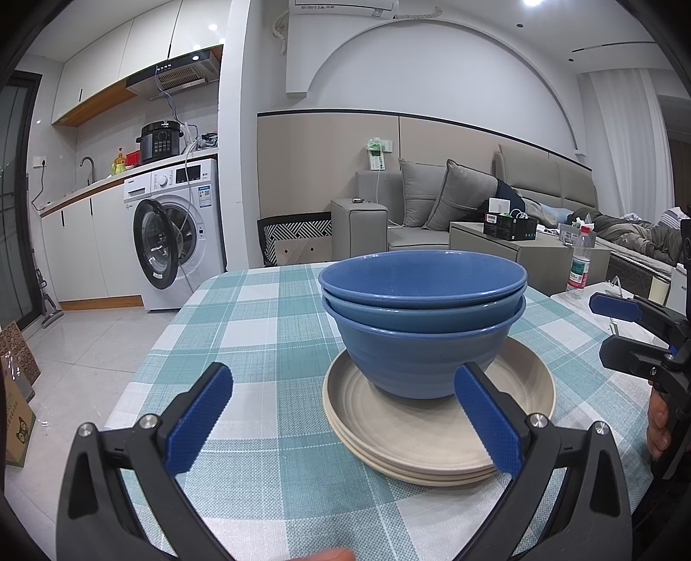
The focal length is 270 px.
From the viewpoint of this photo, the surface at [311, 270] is 59.3 cm away.
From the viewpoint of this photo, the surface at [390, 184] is 170.2 cm away.
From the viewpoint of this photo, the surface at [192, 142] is 127.2 cm away.
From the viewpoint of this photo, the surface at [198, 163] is 111.8 cm away.
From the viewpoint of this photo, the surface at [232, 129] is 110.9 cm away.
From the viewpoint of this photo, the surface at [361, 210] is 113.1 cm away.
